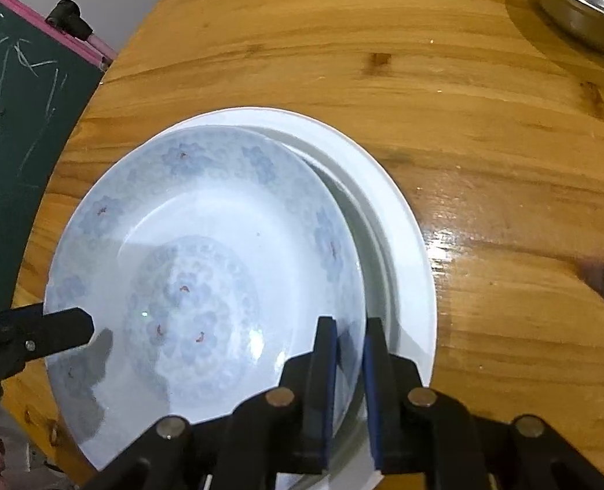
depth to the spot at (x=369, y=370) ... 4in
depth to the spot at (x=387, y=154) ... 7in
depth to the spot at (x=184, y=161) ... 7in
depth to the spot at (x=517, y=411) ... 5in
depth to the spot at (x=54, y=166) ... 19in
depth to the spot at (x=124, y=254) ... 7in
